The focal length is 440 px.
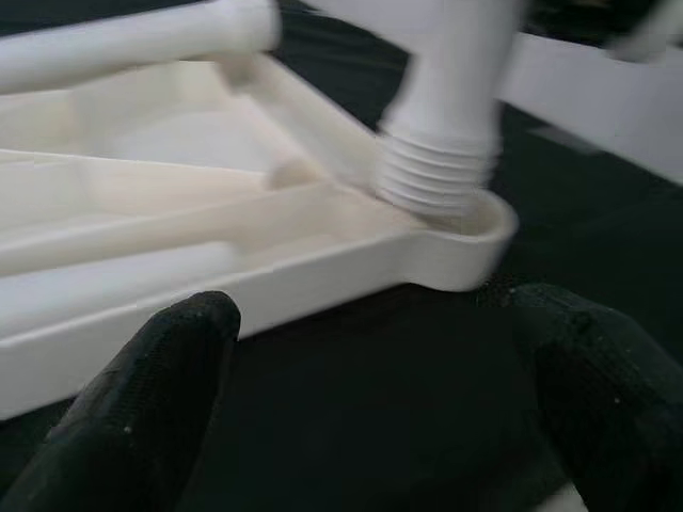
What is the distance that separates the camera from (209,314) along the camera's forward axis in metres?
0.09

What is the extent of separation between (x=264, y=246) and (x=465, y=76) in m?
0.13

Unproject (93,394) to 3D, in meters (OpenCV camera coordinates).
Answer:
(-0.036, 0.019, 0.063)

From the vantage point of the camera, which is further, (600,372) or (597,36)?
(597,36)

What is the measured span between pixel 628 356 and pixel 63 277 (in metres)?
0.19

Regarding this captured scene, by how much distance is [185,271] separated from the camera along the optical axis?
191mm

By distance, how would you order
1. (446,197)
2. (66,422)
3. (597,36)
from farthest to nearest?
(446,197) → (597,36) → (66,422)

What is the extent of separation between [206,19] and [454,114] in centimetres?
28.7

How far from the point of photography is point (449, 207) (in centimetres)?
20.1

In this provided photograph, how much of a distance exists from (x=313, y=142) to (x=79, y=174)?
0.16m

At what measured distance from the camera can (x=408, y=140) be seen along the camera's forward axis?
190 mm

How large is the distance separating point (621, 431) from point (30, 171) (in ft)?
0.94

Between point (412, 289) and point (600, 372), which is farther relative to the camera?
point (412, 289)

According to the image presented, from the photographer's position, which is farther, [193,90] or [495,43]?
[193,90]

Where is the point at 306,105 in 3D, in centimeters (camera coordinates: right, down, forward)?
(-2.9, -12.7, 35.2)

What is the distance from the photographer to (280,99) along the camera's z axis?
1.242 ft

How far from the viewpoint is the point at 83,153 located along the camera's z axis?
306 mm

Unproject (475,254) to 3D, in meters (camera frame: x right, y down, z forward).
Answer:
(0.064, -0.003, 0.210)

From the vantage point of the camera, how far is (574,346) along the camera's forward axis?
72mm

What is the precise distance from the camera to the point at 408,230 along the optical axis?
0.20 metres

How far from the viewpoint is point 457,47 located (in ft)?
0.55

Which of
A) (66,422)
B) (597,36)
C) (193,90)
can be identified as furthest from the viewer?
(193,90)
